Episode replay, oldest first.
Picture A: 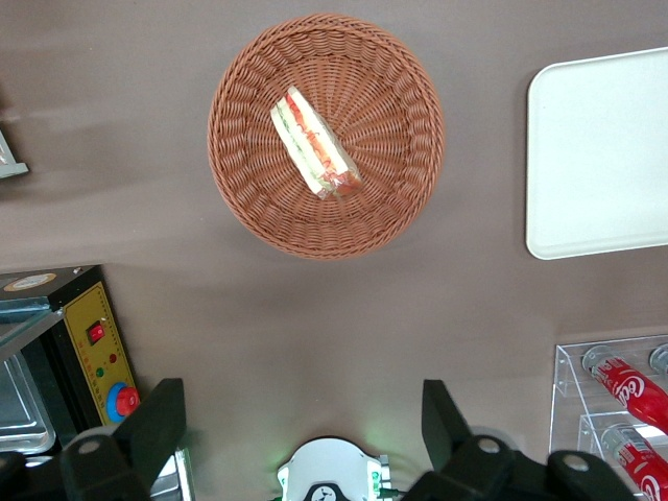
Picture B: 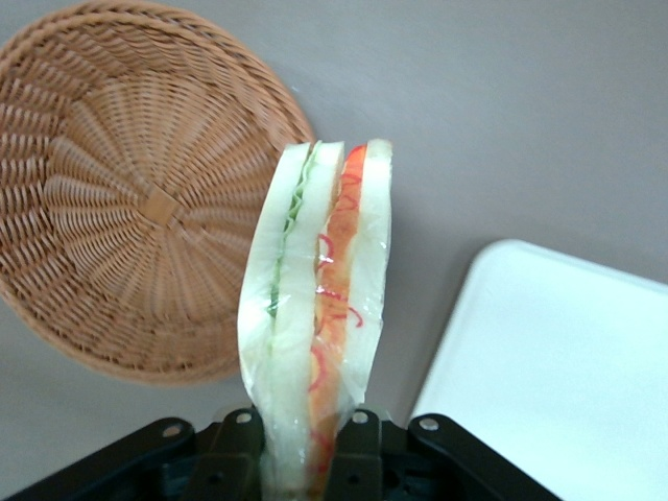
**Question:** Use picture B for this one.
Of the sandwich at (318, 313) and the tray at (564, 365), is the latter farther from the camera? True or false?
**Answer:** true

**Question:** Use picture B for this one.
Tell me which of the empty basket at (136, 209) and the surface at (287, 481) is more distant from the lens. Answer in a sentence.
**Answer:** The empty basket at (136, 209) is the farther one.

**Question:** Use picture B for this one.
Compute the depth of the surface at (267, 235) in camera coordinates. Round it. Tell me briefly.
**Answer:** Approximately 6 inches.

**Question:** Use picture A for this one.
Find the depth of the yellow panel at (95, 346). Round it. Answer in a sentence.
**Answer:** The camera is 23 inches from the yellow panel at (95, 346).

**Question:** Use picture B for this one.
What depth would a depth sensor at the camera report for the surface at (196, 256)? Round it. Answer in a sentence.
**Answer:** It's roughly 14 inches from the lens.

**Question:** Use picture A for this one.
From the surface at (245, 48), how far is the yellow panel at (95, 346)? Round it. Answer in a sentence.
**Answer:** I get 18 inches.

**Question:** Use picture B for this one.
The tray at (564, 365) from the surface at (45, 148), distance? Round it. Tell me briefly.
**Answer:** Approximately 20 inches.

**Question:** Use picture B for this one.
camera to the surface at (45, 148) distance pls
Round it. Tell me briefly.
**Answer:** Depth: 13 inches.

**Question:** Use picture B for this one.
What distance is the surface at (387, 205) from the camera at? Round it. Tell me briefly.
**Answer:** Roughly 6 inches from the viewpoint.

